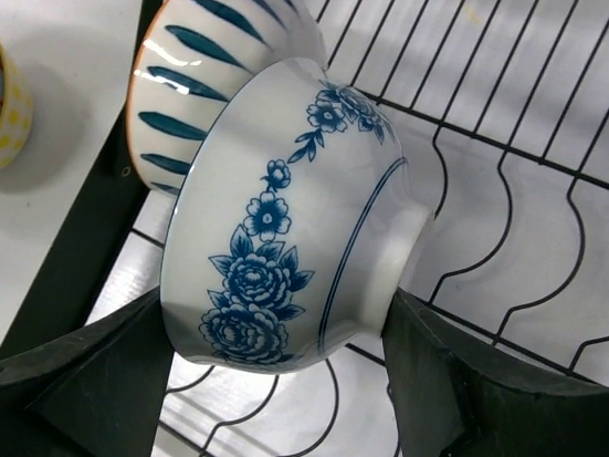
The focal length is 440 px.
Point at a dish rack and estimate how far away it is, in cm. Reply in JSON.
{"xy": [504, 76], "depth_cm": 23.1}
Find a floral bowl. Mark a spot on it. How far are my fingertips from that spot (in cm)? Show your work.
Where the fingertips would meet: pixel (280, 290), depth ≈ 14.9 cm
Floral bowl: pixel (298, 227), depth ≈ 11.2 cm
Ahead = object depth - fingertip depth = 11.2 - 14.9 = -3.7 cm
Right of the fingertips ≈ 0.6 cm
Down from the fingertips ≈ -2.1 cm
Total distance = √(ahead² + right² + down²) = √((-3.7)² + 0.6² + (-2.1)²) = 4.3 cm
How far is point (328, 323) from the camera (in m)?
0.123
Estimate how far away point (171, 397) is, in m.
0.255
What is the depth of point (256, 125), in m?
0.114
